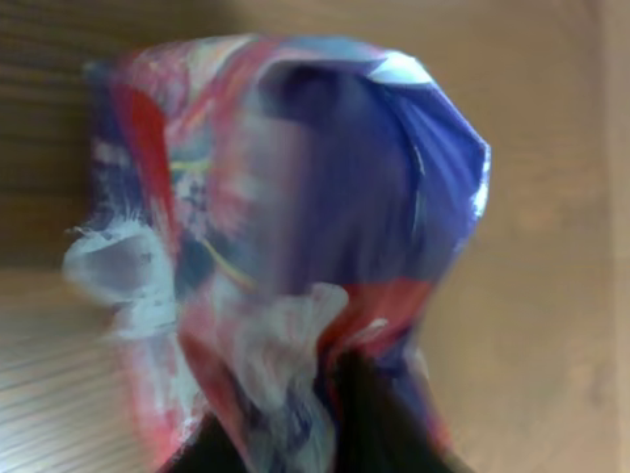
[request] the spot at <540, 325> or the spot at <415, 58> nearer to camera
Use a full sentence.
[reply] Comparing how far the spot at <540, 325> and the spot at <415, 58> are from the camera, the nearer is the spot at <415, 58>.
[request] the spot at <532, 402> or the spot at <442, 68> nearer to camera
Use a full sentence.
[reply] Comparing how far the spot at <532, 402> and the spot at <442, 68> are from the camera, the nearer is the spot at <442, 68>.
[request] the spot at <610, 191> or the spot at <519, 188> nearer to camera
Use a full sentence.
[reply] Comparing how far the spot at <610, 191> and the spot at <519, 188> are from the camera, the nearer is the spot at <519, 188>.
[request] Please estimate how far the spot at <532, 402> lies from the spot at <540, 325>. Use a full sentence.
[reply] distance from the spot at <532, 402> to the spot at <540, 325> is roughly 71 mm
[request] What distance is the spot at <523, 407> from the camera at? Use a full sentence.
[reply] From the viewpoint of this photo, the spot at <523, 407> is 386 mm away.
